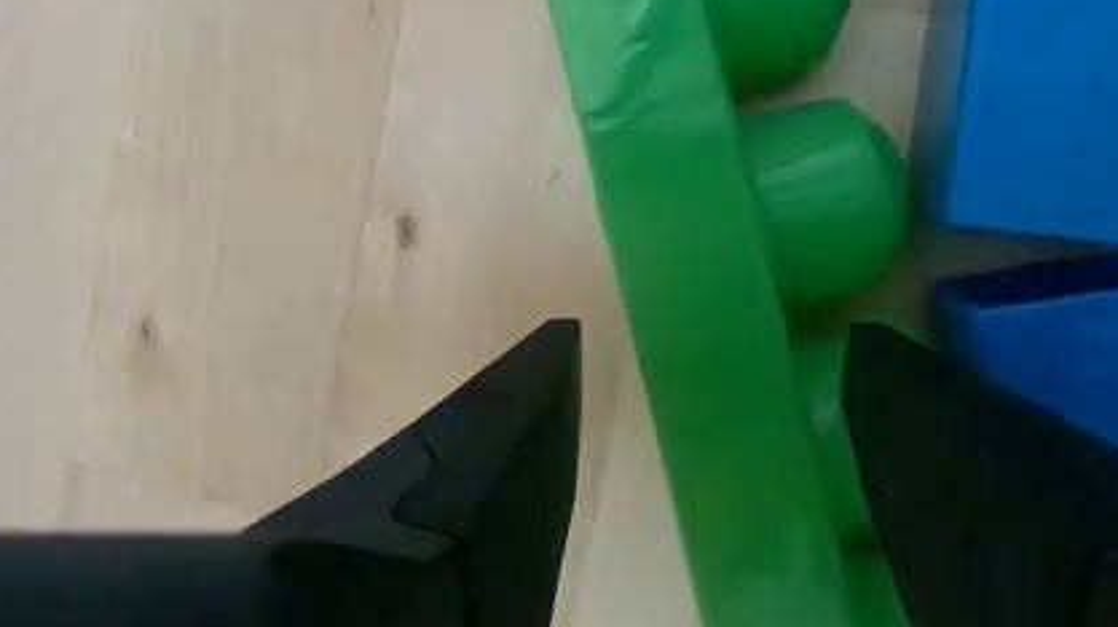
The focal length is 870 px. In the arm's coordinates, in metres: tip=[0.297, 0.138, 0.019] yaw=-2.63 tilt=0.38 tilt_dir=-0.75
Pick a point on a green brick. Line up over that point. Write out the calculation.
Green brick: pixel (701, 309)
Spot straight below the gripper: (723, 371)
Error right in the picture ≈ -0.001 m
Error up in the picture ≈ 0.010 m
Picture right, in the arm's axes = (cos(yaw), sin(yaw)) = (cos(-2.63), sin(-2.63)) = (-0.872, -0.490)
Picture up, in the arm's axes = (-sin(yaw), cos(yaw)) = (0.490, -0.872)
Move = error right * picture right + error up * picture up = -0.001 * (-0.872, -0.490) + 0.010 * (0.490, -0.872) = (0.006, -0.008) m
New position = tip + move = (0.297, 0.138) + (0.006, -0.008) = (0.303, 0.130) m
Length of the move = sqrt(0.006^2 + (-0.008)^2) = 0.010 m
Already lined up (within 0.02 m)? 0.010 < 0.02, so yes
